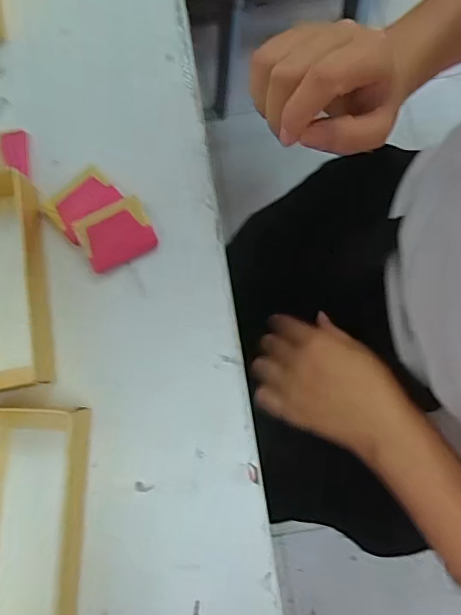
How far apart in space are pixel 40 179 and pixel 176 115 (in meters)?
0.092

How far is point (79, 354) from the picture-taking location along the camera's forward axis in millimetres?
250

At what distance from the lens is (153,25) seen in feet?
0.930

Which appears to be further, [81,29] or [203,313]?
[81,29]

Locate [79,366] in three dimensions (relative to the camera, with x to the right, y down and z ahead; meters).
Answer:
(-0.083, 0.031, 0.249)

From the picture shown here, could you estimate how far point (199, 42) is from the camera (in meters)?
1.073

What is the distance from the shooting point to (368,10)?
108.4cm

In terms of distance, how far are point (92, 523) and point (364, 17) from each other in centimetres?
128.0

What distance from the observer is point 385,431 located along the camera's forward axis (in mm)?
316

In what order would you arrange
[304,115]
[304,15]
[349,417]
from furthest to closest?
[304,15] → [349,417] → [304,115]

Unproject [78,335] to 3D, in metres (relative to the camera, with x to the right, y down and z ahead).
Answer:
(-0.085, 0.015, 0.253)

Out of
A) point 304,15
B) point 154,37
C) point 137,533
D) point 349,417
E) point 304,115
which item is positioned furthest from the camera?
point 304,15

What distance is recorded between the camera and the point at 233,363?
0.816 feet

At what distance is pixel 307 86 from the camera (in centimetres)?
20.4

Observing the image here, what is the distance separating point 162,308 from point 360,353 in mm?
159

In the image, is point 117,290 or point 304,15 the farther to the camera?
point 304,15

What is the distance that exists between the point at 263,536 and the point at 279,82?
223 millimetres

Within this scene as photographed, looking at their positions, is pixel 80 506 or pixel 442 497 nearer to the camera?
pixel 80 506

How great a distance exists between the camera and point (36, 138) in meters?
0.271

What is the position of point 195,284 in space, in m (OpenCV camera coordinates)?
(-0.020, -0.014, 0.256)

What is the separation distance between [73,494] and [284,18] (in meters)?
1.157

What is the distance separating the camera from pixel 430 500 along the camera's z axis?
0.298 meters
